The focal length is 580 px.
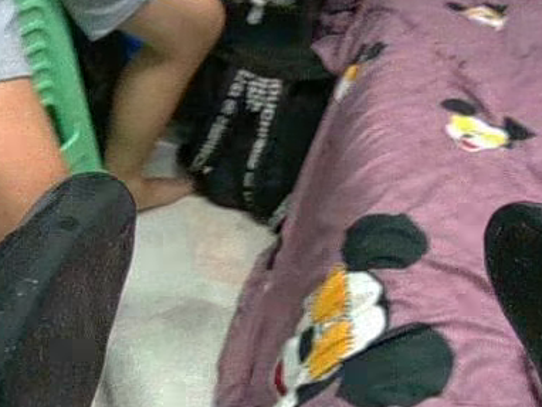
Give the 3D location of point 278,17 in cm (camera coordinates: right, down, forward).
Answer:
(1.4, -35.7, 109.5)

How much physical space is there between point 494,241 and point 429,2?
3.657 feet

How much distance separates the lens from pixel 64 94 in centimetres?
83.3

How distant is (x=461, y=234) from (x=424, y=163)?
5.09 inches

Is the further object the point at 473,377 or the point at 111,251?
the point at 473,377

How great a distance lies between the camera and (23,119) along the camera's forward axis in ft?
1.767

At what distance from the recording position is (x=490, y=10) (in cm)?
110.5

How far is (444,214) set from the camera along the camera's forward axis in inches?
23.42

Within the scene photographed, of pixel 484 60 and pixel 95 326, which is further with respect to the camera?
pixel 484 60

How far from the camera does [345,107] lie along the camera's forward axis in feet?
2.869

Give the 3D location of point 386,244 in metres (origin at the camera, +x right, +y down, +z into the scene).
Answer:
(0.112, 0.040, 0.560)

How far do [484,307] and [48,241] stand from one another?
1.559 ft

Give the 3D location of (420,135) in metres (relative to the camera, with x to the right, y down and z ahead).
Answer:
(0.190, -0.087, 0.729)

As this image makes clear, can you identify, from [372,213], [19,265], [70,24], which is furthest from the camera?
[70,24]

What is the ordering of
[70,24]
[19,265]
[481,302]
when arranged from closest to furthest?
[19,265], [481,302], [70,24]

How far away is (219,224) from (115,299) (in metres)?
1.029

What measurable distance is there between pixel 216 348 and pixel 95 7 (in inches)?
21.28

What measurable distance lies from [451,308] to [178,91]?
608 mm

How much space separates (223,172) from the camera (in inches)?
44.69

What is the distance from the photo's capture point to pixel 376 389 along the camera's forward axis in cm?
44.0

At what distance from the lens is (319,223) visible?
2.294ft

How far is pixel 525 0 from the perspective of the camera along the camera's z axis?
1.168 metres
